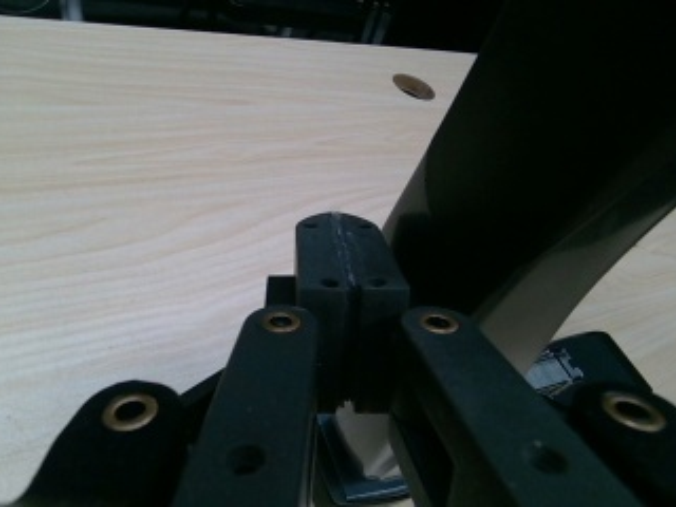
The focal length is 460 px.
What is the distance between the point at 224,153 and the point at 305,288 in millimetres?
260

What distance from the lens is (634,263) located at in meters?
0.420

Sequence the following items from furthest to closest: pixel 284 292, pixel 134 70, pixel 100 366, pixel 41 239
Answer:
1. pixel 134 70
2. pixel 41 239
3. pixel 100 366
4. pixel 284 292

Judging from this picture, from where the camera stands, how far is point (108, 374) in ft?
0.647

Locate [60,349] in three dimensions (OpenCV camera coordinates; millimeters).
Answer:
(-125, 43, 196)

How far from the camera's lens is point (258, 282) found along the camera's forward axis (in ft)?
0.853

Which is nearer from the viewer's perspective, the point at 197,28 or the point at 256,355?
the point at 256,355

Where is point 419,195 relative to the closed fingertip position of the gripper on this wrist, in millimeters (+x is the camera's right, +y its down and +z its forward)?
(18, -16, 1)

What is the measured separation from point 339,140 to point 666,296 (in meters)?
0.302

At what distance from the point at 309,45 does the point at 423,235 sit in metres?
0.431

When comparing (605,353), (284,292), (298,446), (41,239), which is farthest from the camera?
(605,353)

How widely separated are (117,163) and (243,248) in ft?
0.325

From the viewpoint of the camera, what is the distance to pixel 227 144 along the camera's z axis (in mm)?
328

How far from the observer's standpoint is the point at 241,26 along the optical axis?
1.196m

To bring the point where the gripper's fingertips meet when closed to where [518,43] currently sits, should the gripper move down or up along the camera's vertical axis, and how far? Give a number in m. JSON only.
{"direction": "up", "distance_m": 0.039}

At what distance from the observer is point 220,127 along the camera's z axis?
13.33 inches

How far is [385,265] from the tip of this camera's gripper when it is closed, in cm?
2.0

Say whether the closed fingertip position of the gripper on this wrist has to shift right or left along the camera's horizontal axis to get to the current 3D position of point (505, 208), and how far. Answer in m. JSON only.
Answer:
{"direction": "right", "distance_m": 0.031}

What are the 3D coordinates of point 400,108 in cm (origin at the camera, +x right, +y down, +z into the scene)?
(6.0, -14.3, 45.7)

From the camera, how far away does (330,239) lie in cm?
10.6

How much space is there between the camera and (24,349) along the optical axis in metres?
0.191

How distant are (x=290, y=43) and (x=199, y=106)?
0.558ft

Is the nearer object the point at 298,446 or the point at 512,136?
the point at 298,446

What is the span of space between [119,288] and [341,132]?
0.770 feet

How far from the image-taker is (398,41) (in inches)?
46.17

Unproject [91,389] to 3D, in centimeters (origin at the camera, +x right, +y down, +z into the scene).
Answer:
(-10.7, 5.9, 19.1)
